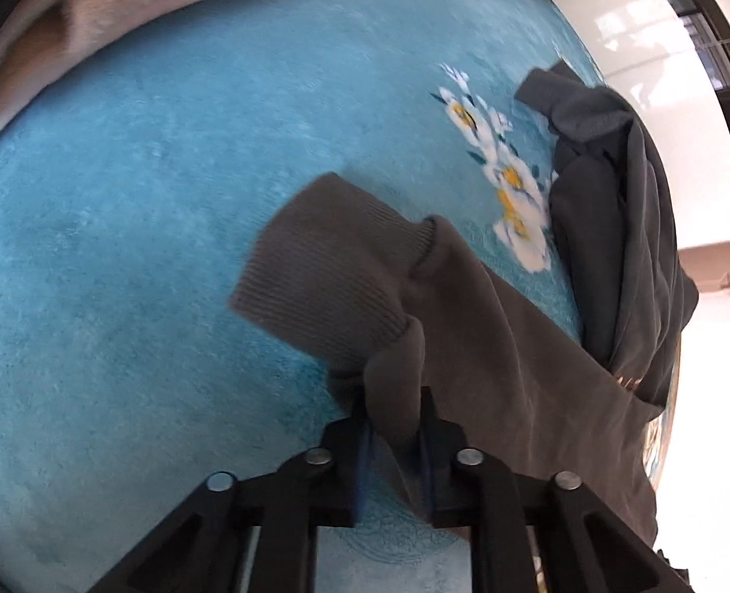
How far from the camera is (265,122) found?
0.434 feet

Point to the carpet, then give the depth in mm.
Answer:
(149, 256), 101 mm

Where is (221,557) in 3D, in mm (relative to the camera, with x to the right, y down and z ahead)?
(-32, 54, 46)

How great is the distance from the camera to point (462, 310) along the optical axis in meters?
0.151

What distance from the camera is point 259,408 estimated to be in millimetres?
115

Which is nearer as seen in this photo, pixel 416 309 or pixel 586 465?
pixel 416 309

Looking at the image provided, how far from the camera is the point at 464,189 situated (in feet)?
0.651

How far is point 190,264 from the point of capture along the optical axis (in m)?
0.110

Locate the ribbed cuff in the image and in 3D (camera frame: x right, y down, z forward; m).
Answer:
[332,266], at (-0.011, -0.010, 0.108)

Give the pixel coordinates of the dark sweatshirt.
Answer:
(629, 235)

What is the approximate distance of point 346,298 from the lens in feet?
0.354

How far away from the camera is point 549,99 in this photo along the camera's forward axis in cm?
25.2

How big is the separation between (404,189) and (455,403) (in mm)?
118

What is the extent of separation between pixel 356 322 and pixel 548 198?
0.855ft

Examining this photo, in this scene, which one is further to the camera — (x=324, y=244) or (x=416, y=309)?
(x=416, y=309)

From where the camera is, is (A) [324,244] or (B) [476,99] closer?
(A) [324,244]

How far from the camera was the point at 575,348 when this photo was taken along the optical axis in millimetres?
198

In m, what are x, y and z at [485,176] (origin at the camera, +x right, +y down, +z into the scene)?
(0.087, -0.090, 0.215)

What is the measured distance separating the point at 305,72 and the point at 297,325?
5.58 inches

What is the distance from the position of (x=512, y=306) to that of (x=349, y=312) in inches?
4.89
